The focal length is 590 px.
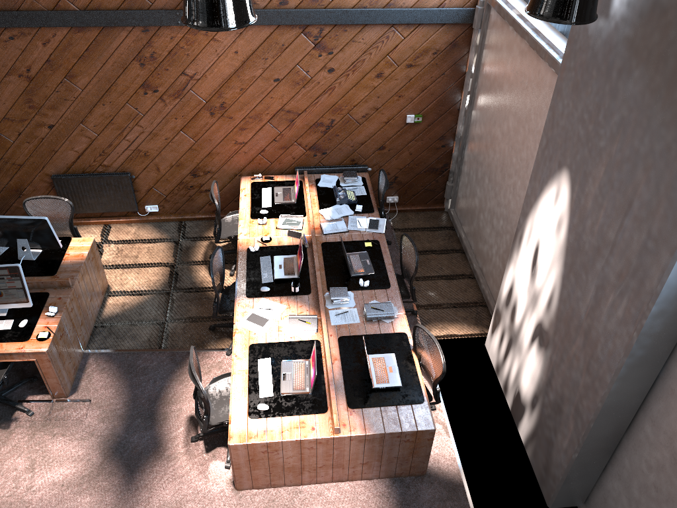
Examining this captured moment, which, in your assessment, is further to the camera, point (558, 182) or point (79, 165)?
point (79, 165)

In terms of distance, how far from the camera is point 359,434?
4.90 metres

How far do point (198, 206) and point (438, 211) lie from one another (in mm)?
3500

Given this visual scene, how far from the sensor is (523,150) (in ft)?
19.9

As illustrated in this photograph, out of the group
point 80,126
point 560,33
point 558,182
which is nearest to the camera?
point 558,182

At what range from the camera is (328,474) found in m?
5.24

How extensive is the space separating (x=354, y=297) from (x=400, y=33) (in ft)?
10.7

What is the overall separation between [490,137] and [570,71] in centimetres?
260

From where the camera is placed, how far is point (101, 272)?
278 inches

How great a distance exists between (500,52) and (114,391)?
555cm

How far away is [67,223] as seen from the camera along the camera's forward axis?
7.08m

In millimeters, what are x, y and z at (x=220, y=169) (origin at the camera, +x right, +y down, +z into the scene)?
(-1604, -1155, 7970)

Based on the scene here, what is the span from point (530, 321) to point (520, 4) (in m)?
3.35

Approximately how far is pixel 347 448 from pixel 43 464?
284 cm

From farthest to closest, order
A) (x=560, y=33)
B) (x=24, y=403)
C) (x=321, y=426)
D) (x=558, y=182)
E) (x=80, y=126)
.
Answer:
1. (x=80, y=126)
2. (x=24, y=403)
3. (x=560, y=33)
4. (x=321, y=426)
5. (x=558, y=182)

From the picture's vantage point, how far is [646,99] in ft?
11.4

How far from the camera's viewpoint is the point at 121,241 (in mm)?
7984

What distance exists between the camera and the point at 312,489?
5283mm

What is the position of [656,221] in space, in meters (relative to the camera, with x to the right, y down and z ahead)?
(1.86, -0.19, 3.43)

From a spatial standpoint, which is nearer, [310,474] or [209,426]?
[310,474]

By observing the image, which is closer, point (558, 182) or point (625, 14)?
point (625, 14)

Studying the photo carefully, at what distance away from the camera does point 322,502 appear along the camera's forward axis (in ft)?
17.0

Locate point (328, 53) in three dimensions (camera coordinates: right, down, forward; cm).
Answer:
(-12, -243, 710)
